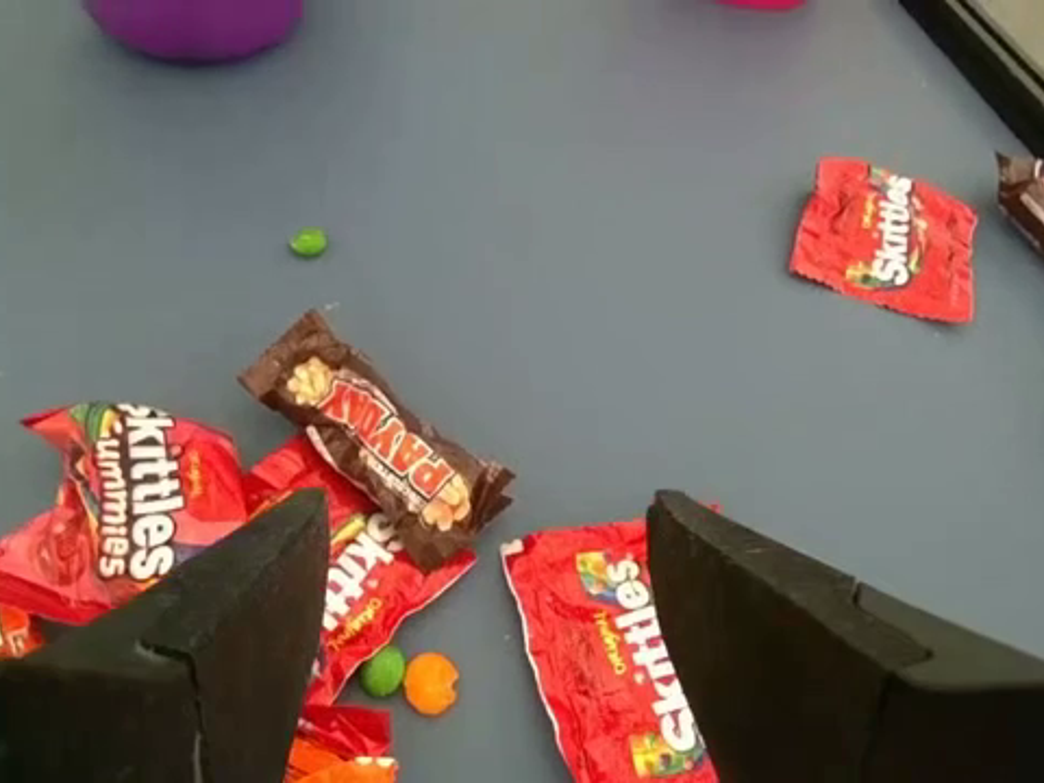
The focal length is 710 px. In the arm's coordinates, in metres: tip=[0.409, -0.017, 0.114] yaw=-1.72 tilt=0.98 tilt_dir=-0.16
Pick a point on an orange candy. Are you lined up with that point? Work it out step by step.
Orange candy: at (431, 673)
Where the gripper would land if lowered straight down: (458, 690)
Gap right in the image ~ -0.008 m
Gap up in the image ~ 0.005 m
Image right, in the arm's axes = (cos(yaw), sin(yaw)) = (cos(-1.72), sin(-1.72)) = (-0.149, -0.989)
Image up, in the arm's axes = (-sin(yaw), cos(yaw)) = (0.989, -0.149)
Move = gap right * image right + gap up * image up = -0.008 * (-0.149, -0.989) + 0.005 * (0.989, -0.149) = (0.006, 0.007) m
Target = tip + move = (0.409, -0.017) + (0.006, 0.007) = (0.415, -0.010) m
Distance to move = sqrt(0.006**2 + 0.007**2) = 0.009 m
Lined up (within 0.02 m)? 0.009 < 0.02, so yes
